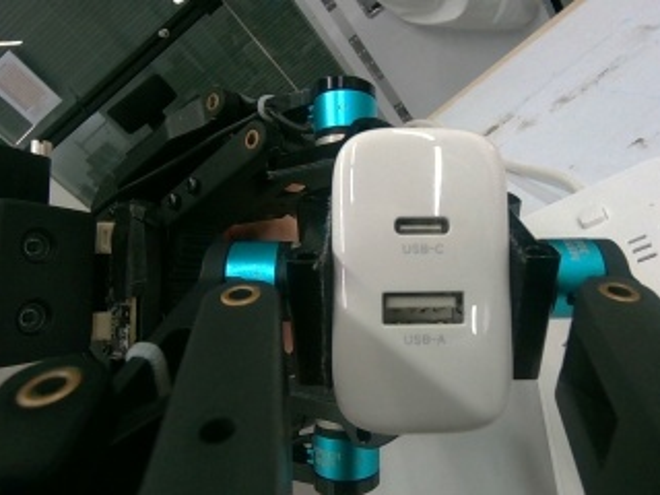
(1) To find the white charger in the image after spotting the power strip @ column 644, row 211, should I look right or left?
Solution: left
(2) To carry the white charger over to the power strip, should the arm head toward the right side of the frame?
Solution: yes
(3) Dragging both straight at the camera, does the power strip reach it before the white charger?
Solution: no
